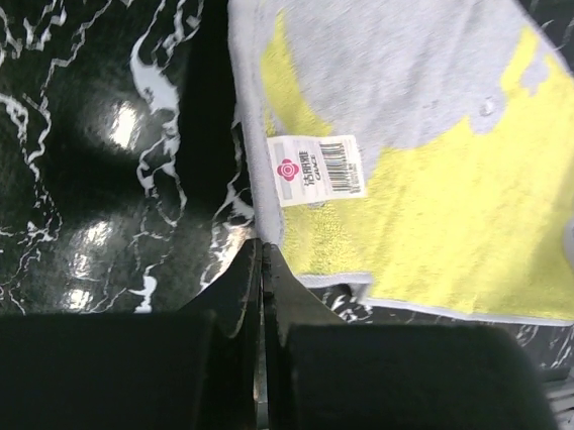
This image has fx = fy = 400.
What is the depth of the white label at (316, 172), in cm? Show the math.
Actual span ≈ 4.0 cm
Opposite edges: (313, 137), (320, 201)
Span in the image = √((320 − 313)² + (201 − 137)²) = 64 px
Distance from the camera = focal length × actual span ÷ span in the image = 400 × 4.0 ÷ 64 = 25.0 cm
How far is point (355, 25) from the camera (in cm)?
22.3
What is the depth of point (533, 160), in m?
0.368
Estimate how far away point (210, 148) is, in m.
0.200
